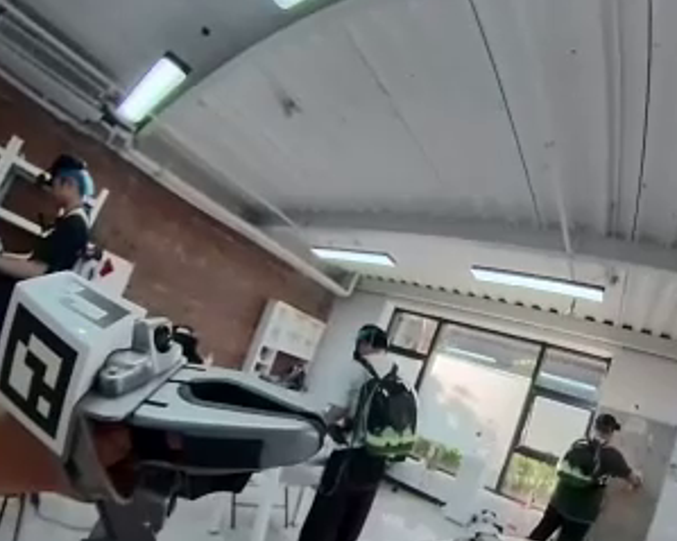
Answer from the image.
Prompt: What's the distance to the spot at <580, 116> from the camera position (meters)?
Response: about 1.48 m

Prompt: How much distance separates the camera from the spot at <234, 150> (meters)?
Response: about 3.73 m

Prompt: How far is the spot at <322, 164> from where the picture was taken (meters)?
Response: about 3.27 m

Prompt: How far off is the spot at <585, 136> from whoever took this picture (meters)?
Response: about 1.56 m

